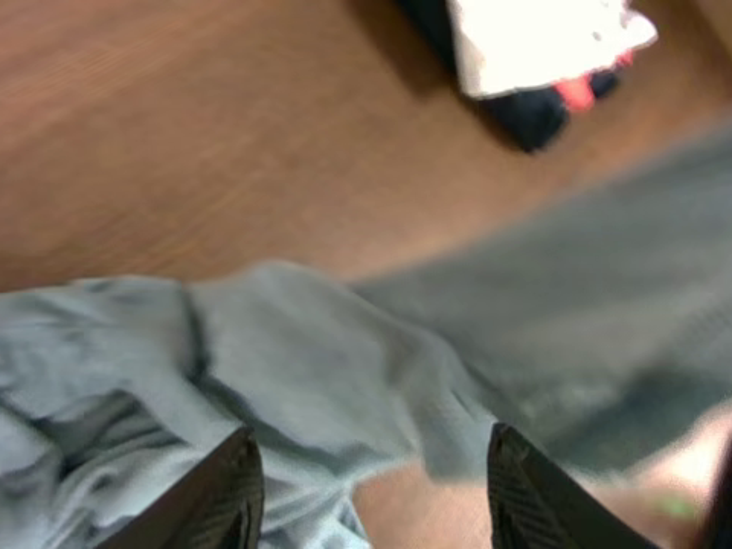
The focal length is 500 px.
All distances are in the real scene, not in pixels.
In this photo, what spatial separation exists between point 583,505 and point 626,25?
20.60 inches

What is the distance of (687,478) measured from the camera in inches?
17.41

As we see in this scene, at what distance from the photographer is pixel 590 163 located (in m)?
0.484

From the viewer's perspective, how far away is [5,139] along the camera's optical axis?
274 millimetres

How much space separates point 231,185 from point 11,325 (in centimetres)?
14.5

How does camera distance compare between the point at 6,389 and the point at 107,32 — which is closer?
the point at 6,389

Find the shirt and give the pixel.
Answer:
(272, 359)

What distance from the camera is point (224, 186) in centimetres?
32.1

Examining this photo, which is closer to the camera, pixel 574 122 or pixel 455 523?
pixel 455 523

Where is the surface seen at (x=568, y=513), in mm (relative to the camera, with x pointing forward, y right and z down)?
(61, 25, 30)

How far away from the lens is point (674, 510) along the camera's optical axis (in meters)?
0.427

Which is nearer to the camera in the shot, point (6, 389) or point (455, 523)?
point (6, 389)

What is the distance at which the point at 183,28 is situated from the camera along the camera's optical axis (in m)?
0.334

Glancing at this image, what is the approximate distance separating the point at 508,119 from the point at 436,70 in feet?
0.244

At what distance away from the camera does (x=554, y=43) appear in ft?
1.298

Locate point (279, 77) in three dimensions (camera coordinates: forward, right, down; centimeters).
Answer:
(35.7, -6.2, -14.2)

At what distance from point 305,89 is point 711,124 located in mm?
534

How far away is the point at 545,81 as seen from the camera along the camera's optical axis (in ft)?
1.281
